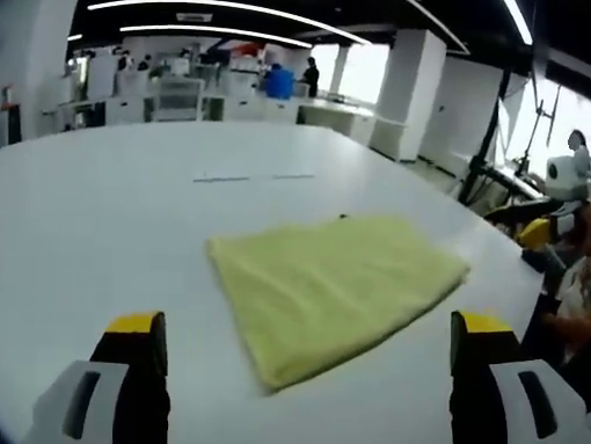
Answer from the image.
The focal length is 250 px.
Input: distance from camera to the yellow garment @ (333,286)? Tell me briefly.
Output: The depth of the yellow garment @ (333,286) is 0.29 meters.
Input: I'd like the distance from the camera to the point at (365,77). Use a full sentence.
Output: From the lens, the point at (365,77) is about 4.97 meters away.
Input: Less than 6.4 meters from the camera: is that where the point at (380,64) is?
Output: Yes
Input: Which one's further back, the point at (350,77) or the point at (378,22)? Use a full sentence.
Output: For the point at (350,77) versus the point at (378,22), the deeper object is the point at (350,77).
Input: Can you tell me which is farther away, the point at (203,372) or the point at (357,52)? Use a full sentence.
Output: Of the pair the point at (203,372) and the point at (357,52), the one farther out is the point at (357,52).
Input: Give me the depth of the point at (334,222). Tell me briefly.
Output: The point at (334,222) sits 0.42 meters from the camera.
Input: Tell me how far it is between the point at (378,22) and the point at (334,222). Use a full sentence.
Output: The Euclidean distance from the point at (378,22) to the point at (334,222) measures 5.40 meters.
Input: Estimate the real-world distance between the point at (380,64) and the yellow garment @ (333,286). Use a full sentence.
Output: The actual distance between the point at (380,64) and the yellow garment @ (333,286) is close to 5.99 meters.
